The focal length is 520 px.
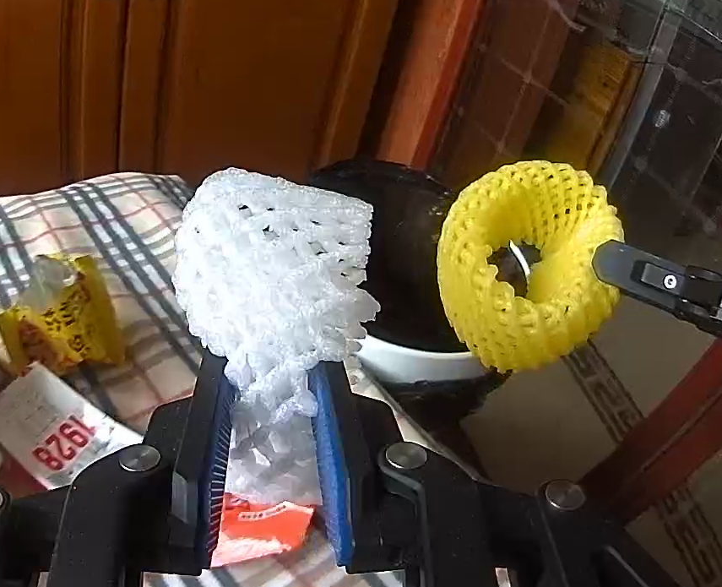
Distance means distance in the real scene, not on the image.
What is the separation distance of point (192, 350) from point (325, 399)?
207 millimetres

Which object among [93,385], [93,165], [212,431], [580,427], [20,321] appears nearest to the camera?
[212,431]

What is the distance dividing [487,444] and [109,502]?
0.907m

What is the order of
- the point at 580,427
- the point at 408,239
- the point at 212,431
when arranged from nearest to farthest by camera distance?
the point at 212,431, the point at 408,239, the point at 580,427

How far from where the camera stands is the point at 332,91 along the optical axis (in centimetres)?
89.1

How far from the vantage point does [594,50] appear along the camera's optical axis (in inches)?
40.83

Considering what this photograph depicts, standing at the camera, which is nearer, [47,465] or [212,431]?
[212,431]

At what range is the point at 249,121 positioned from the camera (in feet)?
2.850

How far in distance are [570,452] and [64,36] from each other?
3.789ft

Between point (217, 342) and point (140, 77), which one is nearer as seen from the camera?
point (217, 342)

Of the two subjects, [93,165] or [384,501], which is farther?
[93,165]

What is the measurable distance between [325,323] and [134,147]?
0.833 m

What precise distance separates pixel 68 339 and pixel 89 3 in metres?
0.634

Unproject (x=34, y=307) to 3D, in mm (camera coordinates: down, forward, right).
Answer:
(11, 226, -162)

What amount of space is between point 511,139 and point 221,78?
47.5 centimetres

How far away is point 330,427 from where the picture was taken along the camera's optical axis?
0.090m

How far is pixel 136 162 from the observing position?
2.737ft

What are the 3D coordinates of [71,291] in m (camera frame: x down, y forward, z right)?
(0.002, 0.229, -0.141)

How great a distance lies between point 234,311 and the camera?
0.377 ft

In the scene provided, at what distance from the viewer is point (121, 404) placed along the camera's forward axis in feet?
0.806

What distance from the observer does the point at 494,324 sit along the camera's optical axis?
22.1 cm

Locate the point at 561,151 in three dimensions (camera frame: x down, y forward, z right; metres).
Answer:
(-0.328, 1.187, 0.503)

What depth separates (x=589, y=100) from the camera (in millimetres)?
1082
